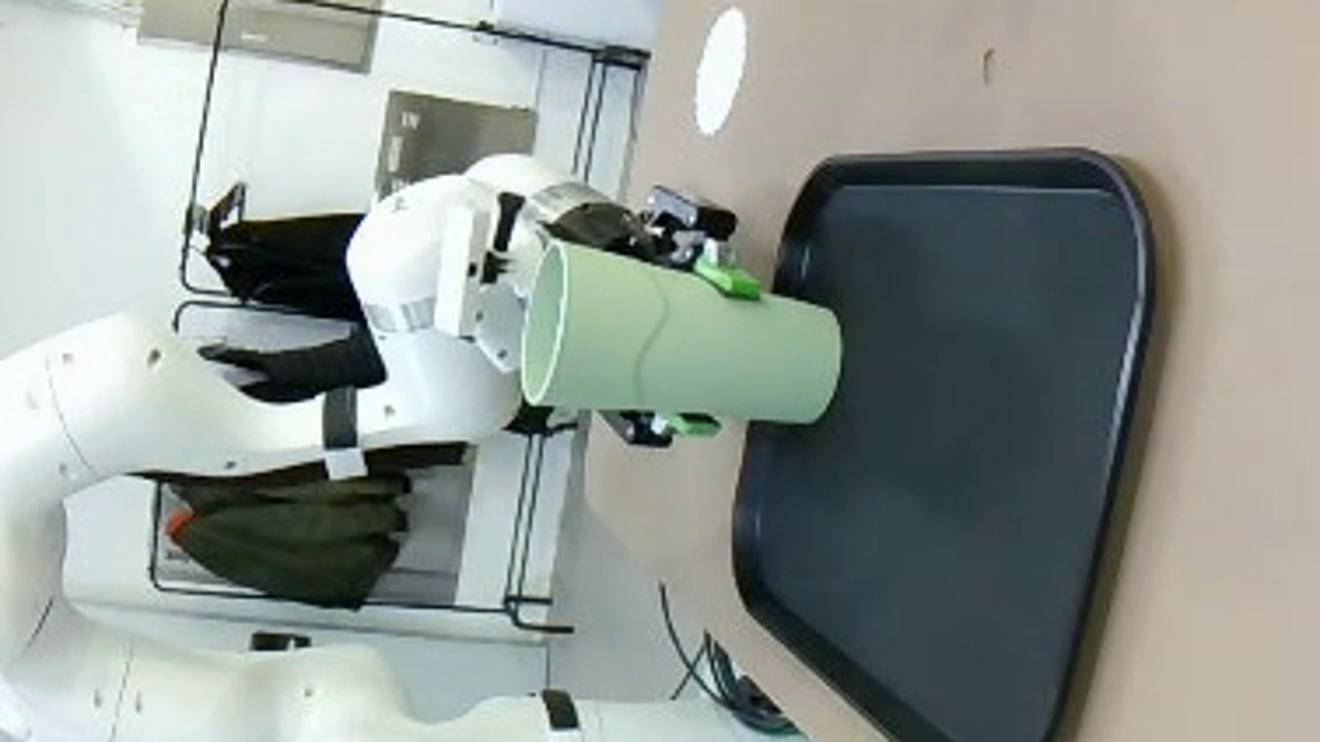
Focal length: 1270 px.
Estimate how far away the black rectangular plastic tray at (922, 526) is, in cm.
57.2
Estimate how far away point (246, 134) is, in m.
3.956
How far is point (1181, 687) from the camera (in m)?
0.407
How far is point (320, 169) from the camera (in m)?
4.053
